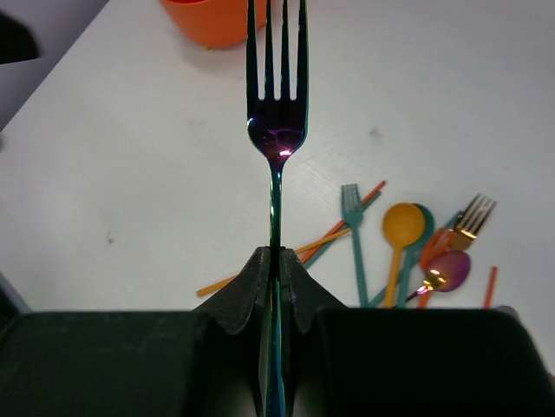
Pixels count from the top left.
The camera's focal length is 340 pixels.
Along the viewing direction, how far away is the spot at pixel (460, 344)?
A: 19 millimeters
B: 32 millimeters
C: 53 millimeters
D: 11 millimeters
B: 32 millimeters

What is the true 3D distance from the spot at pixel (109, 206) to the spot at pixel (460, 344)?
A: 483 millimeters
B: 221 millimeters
A: 483 millimeters

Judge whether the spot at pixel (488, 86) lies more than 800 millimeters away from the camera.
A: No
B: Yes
A: No

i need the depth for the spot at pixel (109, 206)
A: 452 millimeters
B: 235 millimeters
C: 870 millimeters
A: 452 millimeters

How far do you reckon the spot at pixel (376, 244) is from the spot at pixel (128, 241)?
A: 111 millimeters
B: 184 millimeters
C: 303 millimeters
C: 303 millimeters

